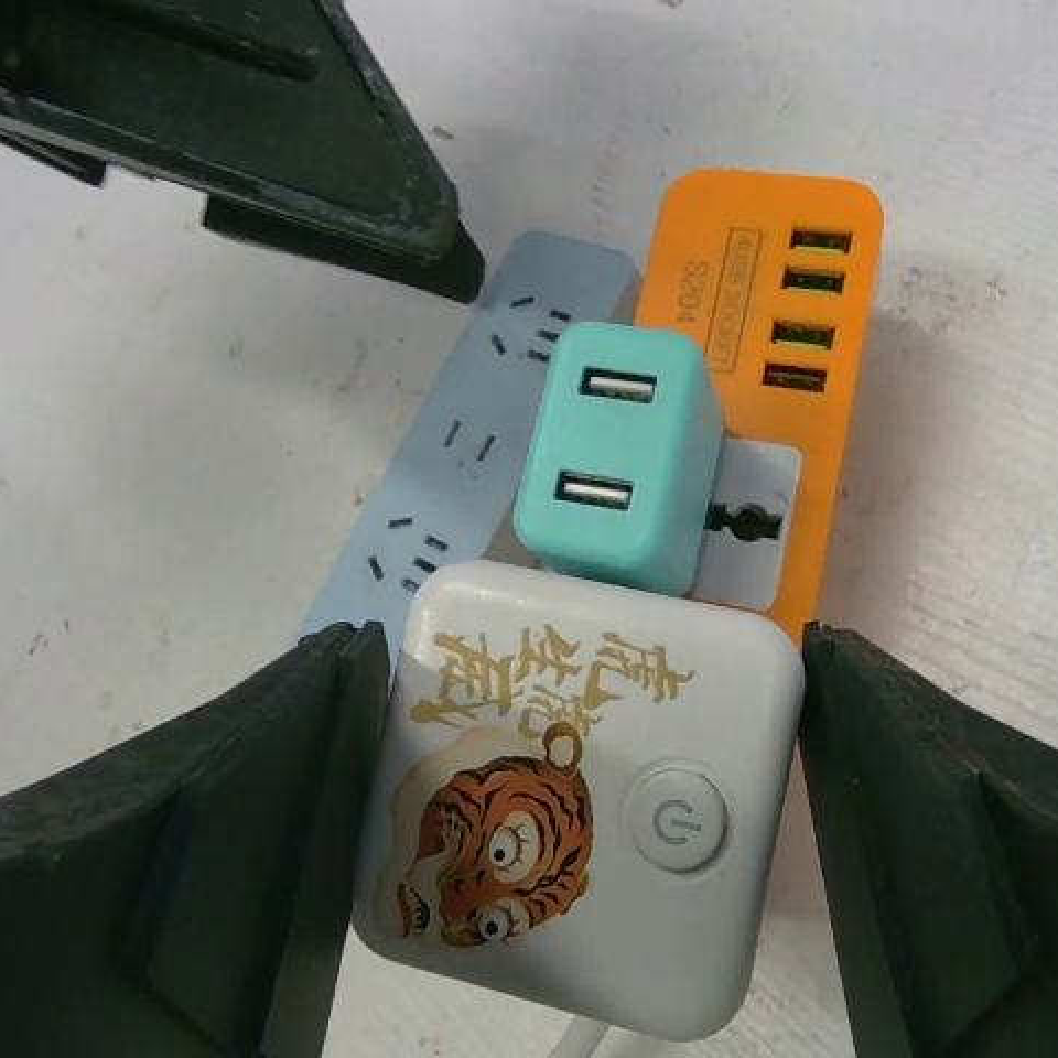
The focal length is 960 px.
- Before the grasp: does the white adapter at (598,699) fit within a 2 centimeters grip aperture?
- No
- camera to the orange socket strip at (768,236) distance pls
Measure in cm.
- Close to 20.4 centimeters.
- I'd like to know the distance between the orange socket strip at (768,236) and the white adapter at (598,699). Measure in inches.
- Somewhere around 4.7 inches.
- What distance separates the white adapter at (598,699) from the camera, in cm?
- Depth: 12.8 centimeters.
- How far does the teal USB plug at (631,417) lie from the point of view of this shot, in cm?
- About 15.4 centimeters from the camera.
